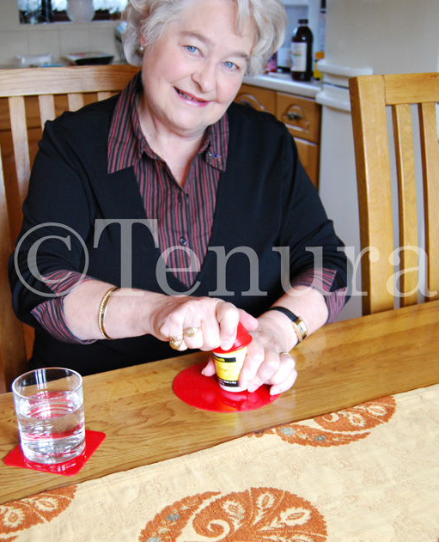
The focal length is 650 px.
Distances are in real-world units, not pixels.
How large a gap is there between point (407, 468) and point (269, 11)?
0.80m

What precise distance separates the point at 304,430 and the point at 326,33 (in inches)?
78.4

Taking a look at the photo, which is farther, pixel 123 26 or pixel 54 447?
pixel 123 26

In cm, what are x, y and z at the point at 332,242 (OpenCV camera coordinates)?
(21, -5, 121)

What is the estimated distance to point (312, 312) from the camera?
1.05 m

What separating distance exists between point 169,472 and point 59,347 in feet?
1.77

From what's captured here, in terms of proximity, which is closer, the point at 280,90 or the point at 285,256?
the point at 285,256

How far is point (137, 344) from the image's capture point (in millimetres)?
1151

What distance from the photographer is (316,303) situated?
3.53 ft

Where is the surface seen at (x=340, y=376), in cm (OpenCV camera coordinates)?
(16, 14, 88)

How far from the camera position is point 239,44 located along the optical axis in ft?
3.59

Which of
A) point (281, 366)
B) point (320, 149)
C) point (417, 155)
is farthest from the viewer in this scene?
point (320, 149)

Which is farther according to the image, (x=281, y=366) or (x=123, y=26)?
(x=123, y=26)

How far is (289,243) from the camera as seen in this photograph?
4.02ft

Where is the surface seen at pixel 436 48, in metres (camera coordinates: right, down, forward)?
(0.65, -0.66, 1.92)

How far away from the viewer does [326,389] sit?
0.85 metres

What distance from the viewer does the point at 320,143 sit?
256cm

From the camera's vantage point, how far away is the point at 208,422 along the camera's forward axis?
0.78 m

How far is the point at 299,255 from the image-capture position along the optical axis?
121 centimetres

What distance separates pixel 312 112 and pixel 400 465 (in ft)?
6.79

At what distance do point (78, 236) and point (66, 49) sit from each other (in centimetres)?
297

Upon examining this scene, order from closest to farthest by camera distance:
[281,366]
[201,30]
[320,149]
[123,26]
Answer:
1. [281,366]
2. [201,30]
3. [320,149]
4. [123,26]

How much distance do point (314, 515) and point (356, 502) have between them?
0.16 ft
